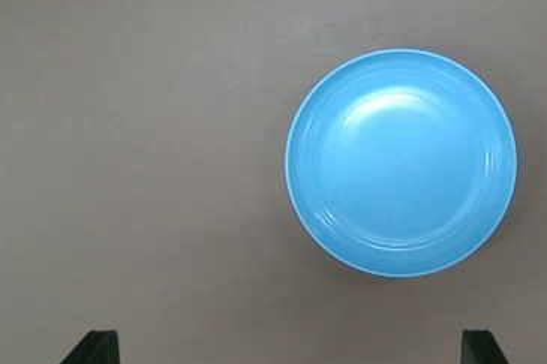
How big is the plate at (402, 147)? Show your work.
True span ≈ 19.8 cm
Edges: (285, 163), (516, 163)
Apparent span = 516 − 285 = 231 px
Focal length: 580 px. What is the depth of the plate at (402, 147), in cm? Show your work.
Distance from the camera = focal length × true span / apparent span = 580 × 19.8 / 231 = 49.7 cm
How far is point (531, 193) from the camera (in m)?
0.521
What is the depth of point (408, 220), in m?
0.522
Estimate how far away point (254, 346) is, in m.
0.542
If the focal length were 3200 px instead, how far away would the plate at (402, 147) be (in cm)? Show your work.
Distance from the camera = focal length × true span / apparent span = 3200 × 19.8 / 231 = 274.3 cm
